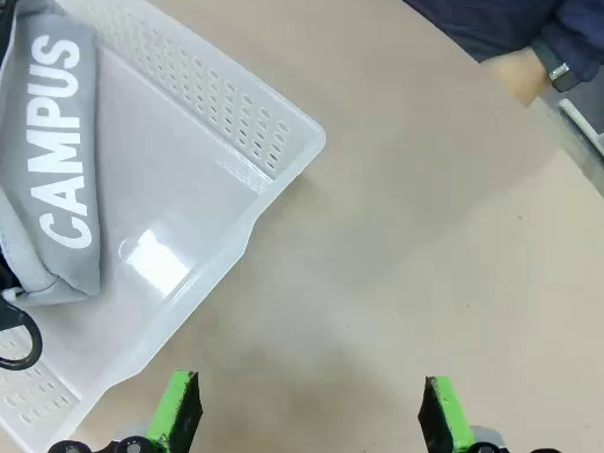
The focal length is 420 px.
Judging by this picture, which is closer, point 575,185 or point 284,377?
point 284,377

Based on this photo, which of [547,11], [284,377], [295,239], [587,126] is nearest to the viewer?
[284,377]

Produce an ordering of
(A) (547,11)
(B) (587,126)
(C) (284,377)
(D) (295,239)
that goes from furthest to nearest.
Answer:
(B) (587,126)
(A) (547,11)
(D) (295,239)
(C) (284,377)

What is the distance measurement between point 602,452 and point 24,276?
451mm

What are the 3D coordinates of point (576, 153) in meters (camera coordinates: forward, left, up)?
(1.146, -0.887, 0.248)

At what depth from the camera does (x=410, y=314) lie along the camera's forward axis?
26.6 centimetres

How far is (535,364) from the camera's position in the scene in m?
0.27

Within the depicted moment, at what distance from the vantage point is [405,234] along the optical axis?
27.8cm

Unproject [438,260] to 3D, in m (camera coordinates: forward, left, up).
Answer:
(0.278, -0.094, -0.022)

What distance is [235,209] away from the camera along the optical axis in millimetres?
263

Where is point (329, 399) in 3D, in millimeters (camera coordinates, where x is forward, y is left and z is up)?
(245, -18, -107)

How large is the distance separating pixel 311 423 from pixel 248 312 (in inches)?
3.15

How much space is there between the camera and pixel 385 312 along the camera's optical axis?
0.26m

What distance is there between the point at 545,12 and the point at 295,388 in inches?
14.83

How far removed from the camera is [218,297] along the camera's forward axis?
249mm

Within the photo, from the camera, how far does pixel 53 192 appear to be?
0.716 feet

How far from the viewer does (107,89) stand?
10.52 inches

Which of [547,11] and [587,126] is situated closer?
[547,11]

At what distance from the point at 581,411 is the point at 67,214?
16.04 inches

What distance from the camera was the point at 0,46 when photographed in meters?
0.18

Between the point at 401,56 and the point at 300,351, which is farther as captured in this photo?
the point at 401,56

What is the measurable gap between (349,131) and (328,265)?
3.79 inches

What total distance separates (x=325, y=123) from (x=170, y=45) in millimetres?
118
